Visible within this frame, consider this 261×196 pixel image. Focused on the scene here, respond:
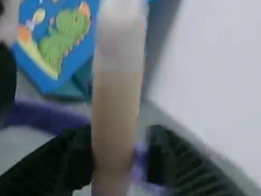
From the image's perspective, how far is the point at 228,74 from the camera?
18.68 inches

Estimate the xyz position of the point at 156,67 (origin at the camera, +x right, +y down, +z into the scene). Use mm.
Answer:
(36, -41, 545)

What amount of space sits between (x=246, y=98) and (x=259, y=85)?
0.02m

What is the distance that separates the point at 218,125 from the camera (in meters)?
0.50

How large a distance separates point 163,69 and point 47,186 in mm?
447

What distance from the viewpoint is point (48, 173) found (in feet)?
0.34

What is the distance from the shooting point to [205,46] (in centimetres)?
48.6

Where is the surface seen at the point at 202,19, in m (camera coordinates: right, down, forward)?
(0.088, -0.095, 0.480)

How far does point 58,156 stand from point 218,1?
1.284 feet

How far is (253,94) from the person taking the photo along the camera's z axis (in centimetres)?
45.8

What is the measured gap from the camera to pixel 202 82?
50.1 cm

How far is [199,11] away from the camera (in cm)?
47.9

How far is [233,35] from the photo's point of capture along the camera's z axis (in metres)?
0.46

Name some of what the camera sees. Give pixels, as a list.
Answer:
- cream stick [118,75]

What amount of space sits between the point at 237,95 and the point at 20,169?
40.0cm
